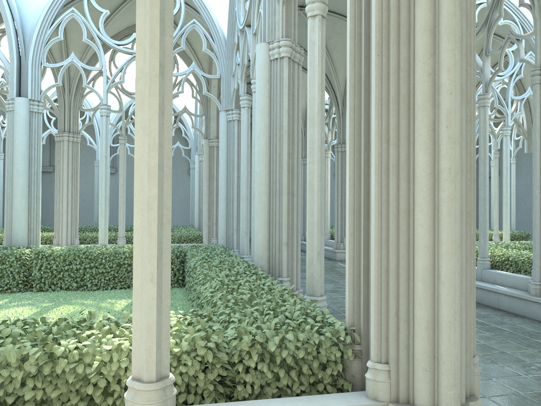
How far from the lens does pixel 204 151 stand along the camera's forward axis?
15598mm

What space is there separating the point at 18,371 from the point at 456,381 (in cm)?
251

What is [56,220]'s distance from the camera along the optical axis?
47.7ft

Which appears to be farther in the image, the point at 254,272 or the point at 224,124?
the point at 224,124

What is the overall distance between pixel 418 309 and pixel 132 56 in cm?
969

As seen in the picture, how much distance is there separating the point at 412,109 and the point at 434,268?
3.09 feet

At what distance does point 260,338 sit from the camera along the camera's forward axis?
308cm

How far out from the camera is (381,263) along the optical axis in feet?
9.33

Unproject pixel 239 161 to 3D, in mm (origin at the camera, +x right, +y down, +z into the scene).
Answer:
(-737, -973, 10987)

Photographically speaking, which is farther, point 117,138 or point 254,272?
point 117,138

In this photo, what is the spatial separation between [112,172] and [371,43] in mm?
25579

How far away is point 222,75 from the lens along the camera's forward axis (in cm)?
1107

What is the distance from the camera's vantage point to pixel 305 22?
14.8m

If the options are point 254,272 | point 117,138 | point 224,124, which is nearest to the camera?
point 254,272

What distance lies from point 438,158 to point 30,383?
271 cm

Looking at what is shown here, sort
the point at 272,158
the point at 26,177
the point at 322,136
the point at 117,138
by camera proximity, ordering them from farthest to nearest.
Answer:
1. the point at 117,138
2. the point at 26,177
3. the point at 272,158
4. the point at 322,136

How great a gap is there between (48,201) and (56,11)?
59.8 ft

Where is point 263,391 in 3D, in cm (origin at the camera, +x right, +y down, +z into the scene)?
(-4, 124, 308)

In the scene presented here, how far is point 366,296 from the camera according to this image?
10.5 feet

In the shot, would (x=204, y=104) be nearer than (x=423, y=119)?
No

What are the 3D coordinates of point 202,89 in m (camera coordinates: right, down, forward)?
(-2.28, -3.78, 15.64)

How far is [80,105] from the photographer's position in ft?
48.7

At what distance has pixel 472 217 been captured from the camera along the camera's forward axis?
292 cm
